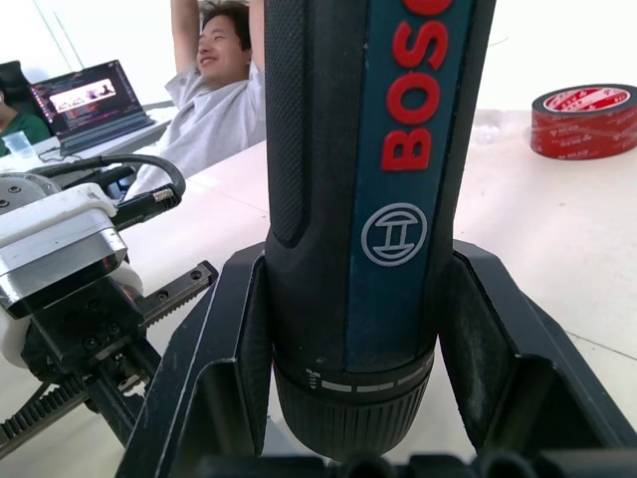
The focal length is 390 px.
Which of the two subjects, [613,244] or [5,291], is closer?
[5,291]

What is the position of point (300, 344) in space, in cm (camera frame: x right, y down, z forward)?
(-0.4, 2.2, 7.8)

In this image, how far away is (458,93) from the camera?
0.061 m

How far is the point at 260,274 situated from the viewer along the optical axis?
3.05 inches

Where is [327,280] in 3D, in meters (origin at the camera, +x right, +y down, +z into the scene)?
(0.002, 0.008, 0.068)

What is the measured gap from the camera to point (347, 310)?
70mm

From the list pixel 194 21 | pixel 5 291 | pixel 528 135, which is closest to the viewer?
pixel 5 291

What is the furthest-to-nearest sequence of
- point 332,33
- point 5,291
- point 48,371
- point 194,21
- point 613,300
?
point 194,21, point 613,300, point 48,371, point 5,291, point 332,33

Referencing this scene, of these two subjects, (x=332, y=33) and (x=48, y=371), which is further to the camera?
(x=48, y=371)

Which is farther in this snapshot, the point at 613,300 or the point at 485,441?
the point at 613,300

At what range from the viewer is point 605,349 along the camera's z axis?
220 millimetres

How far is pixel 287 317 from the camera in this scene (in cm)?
7.7

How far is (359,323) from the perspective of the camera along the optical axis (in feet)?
0.234

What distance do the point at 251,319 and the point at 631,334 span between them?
0.825ft

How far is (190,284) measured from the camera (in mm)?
175

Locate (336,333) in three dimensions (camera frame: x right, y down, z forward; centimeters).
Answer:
(0.3, 1.8, 7.3)

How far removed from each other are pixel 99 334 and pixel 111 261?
3.5 cm

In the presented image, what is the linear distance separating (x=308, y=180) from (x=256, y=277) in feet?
0.077

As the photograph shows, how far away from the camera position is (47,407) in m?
0.146

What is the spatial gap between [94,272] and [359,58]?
0.109 meters

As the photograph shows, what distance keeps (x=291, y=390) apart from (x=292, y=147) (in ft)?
0.183

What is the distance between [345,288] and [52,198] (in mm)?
112

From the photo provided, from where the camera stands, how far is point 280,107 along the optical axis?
64mm
